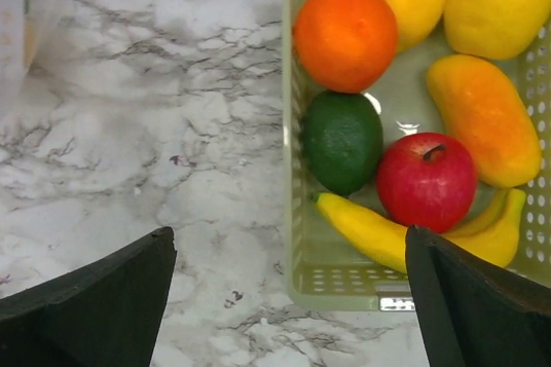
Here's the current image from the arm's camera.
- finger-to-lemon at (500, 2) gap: 243 mm
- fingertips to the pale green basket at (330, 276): 188 mm
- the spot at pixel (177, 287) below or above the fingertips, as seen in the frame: below
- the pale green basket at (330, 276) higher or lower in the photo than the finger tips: lower
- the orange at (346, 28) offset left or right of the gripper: right: 33 mm
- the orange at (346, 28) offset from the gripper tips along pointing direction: 168 mm
